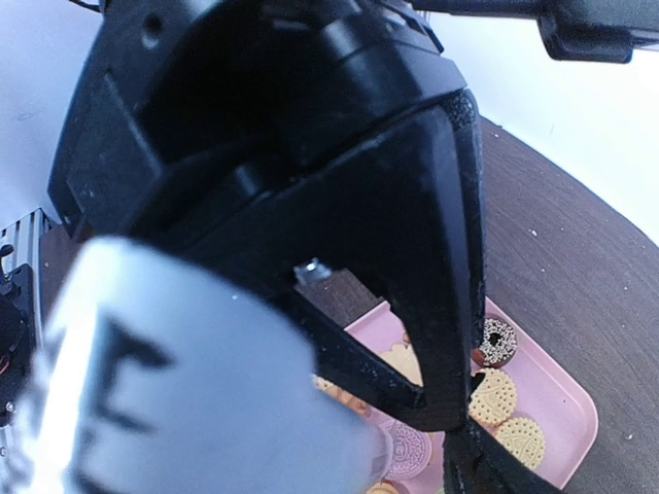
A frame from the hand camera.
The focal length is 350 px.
If I tell the robot to shift its gripper leftward in the camera frame, will that help it reach the tan ridged cookie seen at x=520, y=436?
Answer:
no
Relative to the tan ridged cookie, is a leftward gripper move in the camera view a move toward or away from it?
Answer:
away from
